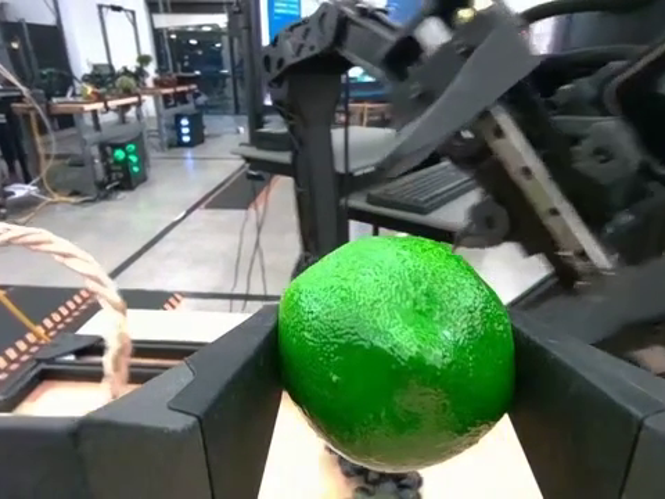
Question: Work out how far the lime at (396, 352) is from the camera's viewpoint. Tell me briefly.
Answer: Its depth is about 3.0 inches.

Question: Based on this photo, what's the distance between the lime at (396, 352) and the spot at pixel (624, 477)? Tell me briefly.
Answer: approx 1.4 inches

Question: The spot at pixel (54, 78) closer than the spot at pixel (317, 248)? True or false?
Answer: False

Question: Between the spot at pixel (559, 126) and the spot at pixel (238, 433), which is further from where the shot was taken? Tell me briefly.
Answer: I'd go with the spot at pixel (559, 126).

